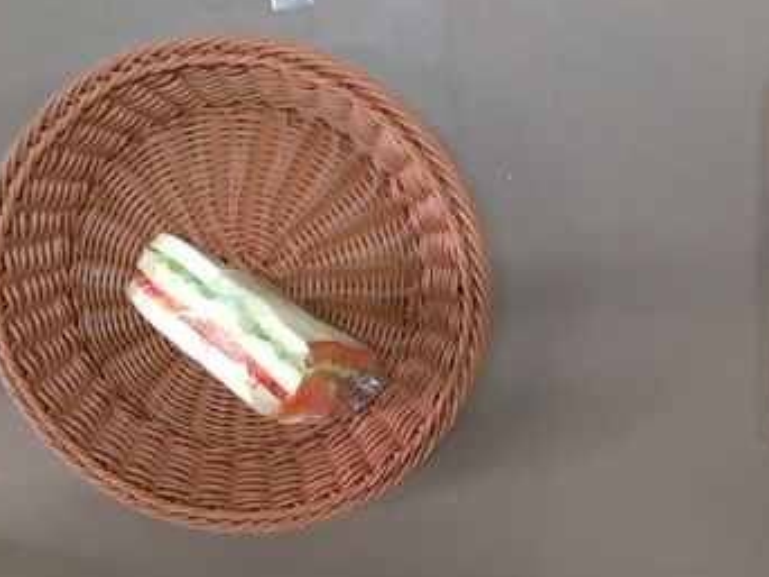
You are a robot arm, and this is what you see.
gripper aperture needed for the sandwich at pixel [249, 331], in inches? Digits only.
2.2
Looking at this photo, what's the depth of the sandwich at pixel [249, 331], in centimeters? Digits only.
46.2
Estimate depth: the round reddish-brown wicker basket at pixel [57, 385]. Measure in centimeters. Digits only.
53.2
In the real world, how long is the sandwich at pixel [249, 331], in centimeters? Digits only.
15.9
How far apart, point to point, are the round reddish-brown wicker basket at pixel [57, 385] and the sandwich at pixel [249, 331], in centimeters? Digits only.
15.2
